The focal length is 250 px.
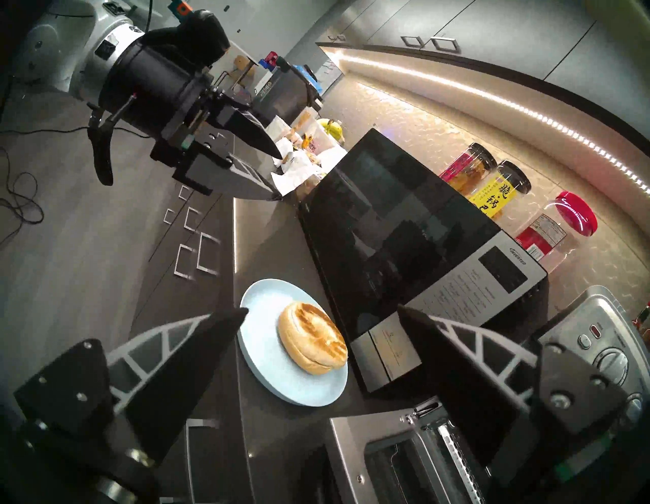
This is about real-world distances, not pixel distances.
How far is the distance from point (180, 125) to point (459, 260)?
36.1cm

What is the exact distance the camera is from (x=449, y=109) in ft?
3.220

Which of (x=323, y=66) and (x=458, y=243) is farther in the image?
(x=323, y=66)

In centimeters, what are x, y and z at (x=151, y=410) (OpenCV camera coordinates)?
(-4.6, 4.5, 5.7)

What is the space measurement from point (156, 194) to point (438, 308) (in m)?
1.892

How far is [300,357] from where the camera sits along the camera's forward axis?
29.2 cm

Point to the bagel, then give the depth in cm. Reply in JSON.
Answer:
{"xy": [311, 338], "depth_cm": 30.0}

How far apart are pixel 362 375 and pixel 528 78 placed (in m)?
0.666

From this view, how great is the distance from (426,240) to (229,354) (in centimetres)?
32.5

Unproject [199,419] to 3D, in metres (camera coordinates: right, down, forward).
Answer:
(-0.146, 0.207, 0.262)

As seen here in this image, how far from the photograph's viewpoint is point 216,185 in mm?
192

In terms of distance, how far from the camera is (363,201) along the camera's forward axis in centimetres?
52.5

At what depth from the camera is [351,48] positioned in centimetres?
119.0

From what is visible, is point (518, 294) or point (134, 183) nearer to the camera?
point (518, 294)

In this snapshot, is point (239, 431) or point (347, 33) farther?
point (347, 33)

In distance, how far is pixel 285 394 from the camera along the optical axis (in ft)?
0.806

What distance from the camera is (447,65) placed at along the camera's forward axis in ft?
2.203

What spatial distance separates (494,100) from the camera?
659mm
